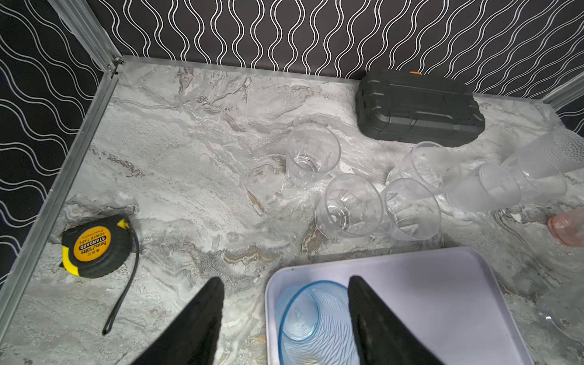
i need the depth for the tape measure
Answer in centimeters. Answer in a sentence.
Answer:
The camera sees the tape measure at a depth of 26.1 cm.
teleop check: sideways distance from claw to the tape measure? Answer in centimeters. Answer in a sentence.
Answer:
The lateral offset of the tape measure from the gripper fingertips is 24.6 cm left.
